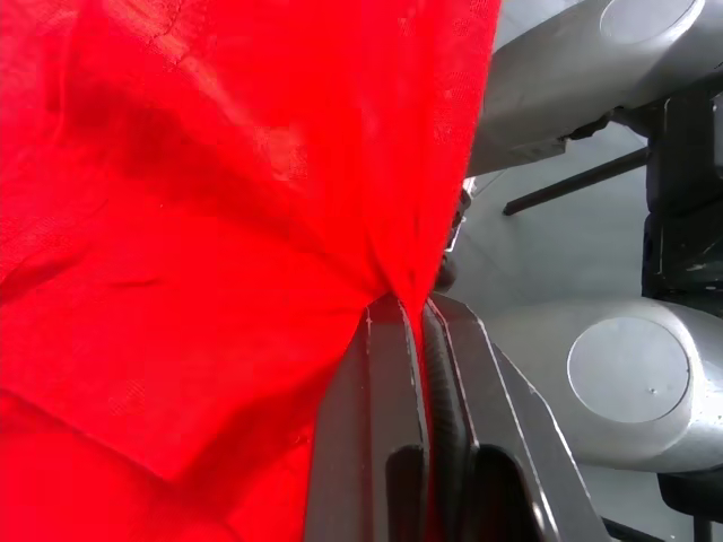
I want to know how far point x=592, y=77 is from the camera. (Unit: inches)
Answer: 11.0 in
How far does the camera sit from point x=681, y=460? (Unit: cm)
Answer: 21.0 cm
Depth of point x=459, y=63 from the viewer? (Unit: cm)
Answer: 8.1 cm
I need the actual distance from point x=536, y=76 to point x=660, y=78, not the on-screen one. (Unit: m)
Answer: 0.073 m
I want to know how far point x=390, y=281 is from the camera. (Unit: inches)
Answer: 3.5 in
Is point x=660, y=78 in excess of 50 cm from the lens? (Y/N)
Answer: N
